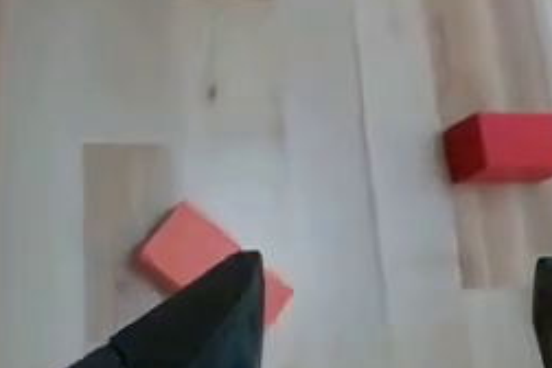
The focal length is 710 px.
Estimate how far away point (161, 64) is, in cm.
31.3
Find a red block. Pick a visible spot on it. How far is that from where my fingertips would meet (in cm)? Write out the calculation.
Where the fingertips would meet: at (408, 282), depth ≈ 10.9 cm
Red block: at (507, 147), depth ≈ 34.7 cm
Ahead = object depth − fingertip depth = 34.7 − 10.9 = 23.8 cm
Right of the fingertips ≈ 7.2 cm
Down from the fingertips ≈ -2.6 cm
Total distance = √(ahead² + right² + down²) = √(23.8² + 7.2² + (-2.6)²) = 25.0 cm
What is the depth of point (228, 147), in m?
0.316
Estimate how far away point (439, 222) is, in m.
0.354
